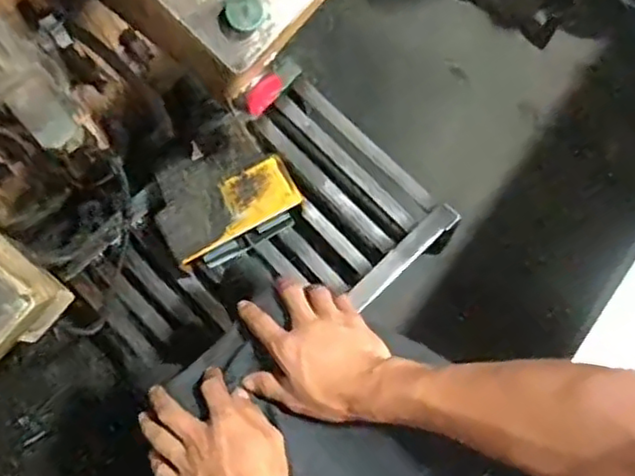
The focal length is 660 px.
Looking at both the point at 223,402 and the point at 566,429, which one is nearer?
the point at 566,429

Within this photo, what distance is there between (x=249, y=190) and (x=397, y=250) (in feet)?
1.019

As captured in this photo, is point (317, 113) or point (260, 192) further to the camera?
point (317, 113)

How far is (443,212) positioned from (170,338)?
0.548m

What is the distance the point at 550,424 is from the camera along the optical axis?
1.444 feet

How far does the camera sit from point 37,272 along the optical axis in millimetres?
761

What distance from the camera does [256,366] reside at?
0.666 meters

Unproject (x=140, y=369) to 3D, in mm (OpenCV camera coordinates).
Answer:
(-322, 240, 1215)

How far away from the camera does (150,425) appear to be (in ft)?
2.090

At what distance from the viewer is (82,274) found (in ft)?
4.094

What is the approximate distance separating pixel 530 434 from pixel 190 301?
33.25 inches

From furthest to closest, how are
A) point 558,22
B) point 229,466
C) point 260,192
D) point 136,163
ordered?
1. point 558,22
2. point 136,163
3. point 260,192
4. point 229,466

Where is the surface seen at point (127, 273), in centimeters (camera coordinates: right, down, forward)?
(-35.1, 6.6, 123.5)

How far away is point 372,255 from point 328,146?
0.220 m

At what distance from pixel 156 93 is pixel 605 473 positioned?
97.3 cm

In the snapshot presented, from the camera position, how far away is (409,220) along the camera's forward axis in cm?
121.6

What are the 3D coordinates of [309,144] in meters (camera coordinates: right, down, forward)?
(-0.015, -0.175, 1.237)

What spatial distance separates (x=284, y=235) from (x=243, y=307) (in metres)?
0.539

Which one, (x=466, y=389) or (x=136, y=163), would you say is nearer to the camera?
(x=466, y=389)

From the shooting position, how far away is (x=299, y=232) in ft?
3.930

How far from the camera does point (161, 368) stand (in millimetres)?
1198

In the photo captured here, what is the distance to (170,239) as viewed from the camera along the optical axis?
1087 millimetres

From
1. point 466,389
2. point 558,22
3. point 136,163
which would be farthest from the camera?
point 558,22
